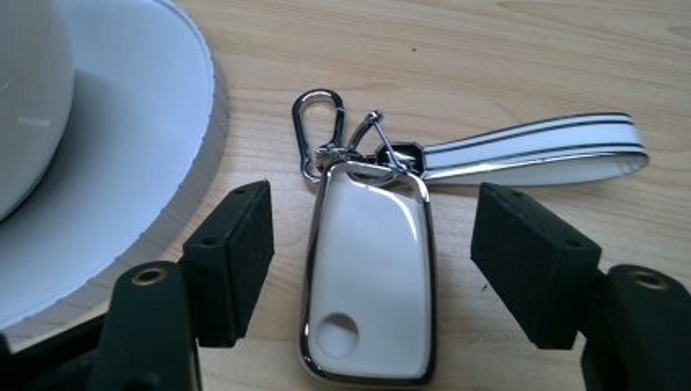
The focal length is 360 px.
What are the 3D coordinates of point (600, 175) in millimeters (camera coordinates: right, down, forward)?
(91, -7, 126)

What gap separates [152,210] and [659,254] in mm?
174

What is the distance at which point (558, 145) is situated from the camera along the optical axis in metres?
0.12

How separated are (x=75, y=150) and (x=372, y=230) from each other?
11.7 centimetres

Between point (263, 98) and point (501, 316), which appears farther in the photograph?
point (263, 98)

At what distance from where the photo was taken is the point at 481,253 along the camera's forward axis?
0.09m

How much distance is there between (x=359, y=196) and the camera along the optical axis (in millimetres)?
118

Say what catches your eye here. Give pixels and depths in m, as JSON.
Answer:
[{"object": "white key fob", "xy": [370, 282], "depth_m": 0.108}, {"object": "carabiner", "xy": [316, 136], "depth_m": 0.146}]

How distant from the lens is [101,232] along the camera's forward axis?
4.68 inches

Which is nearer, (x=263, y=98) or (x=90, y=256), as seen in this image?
(x=90, y=256)

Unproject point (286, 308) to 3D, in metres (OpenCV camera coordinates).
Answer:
(-0.020, 0.038, 0.119)

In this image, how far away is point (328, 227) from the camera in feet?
0.37

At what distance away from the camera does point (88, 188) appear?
0.13 metres

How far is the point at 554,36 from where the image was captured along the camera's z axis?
6.42 inches

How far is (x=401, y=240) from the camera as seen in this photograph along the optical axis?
11.2cm

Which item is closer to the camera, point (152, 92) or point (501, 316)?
point (501, 316)

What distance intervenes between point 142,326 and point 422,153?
103 millimetres

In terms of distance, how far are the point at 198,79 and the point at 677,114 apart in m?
0.20
